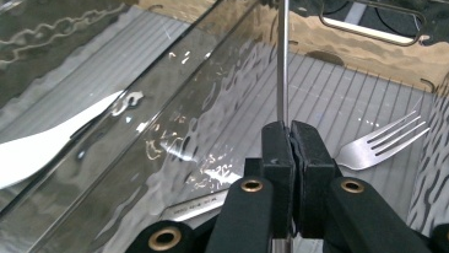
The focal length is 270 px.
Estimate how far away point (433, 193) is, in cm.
15.3
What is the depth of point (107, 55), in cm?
27.8
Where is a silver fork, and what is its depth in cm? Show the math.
Position in the image: (363, 152)
Opposite edges: (375, 131), (388, 156)
Size in the image = √((388 - 375)² + (156 - 131)²) = 28 px
Actual size ≈ 2.2 cm
Depth = focal length · actual size / size in the image = 270 · 2.2 / 28 = 21.2 cm
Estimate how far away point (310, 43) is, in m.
0.262
